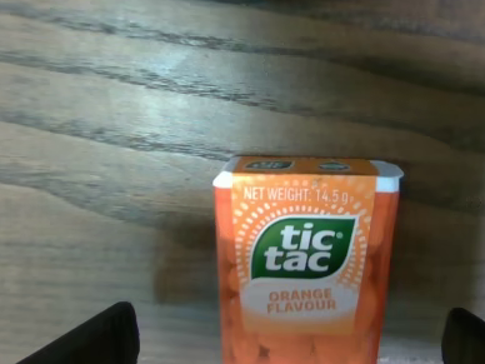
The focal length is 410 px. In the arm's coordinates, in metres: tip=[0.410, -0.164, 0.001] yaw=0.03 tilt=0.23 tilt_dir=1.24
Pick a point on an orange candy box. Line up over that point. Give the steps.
Orange candy box: pixel (309, 268)
Where the gripper would land: (282, 332)
Gap right in the image ≈ 0.007 m
Gap up in the image ≈ 0.020 m
Image right, in the arm's axes = (cos(yaw), sin(yaw)) = (cos(0.03), sin(0.03)) = (1.000, 0.030)
Image up, in the arm's axes = (-sin(yaw), cos(yaw)) = (-0.030, 1.000)
Move = gap right × image right + gap up × image up = 0.007 × (1.000, 0.030) + 0.020 × (-0.030, 1.000) = (0.006, 0.020) m
Goal = tip + move = (0.410, -0.164) + (0.006, 0.020) = (0.416, -0.144) m
Length of the move = √(0.006² + 0.020²) = 0.021 m
Lined up already (within 0.02 m)? 0.021 ≥ 0.02, so no
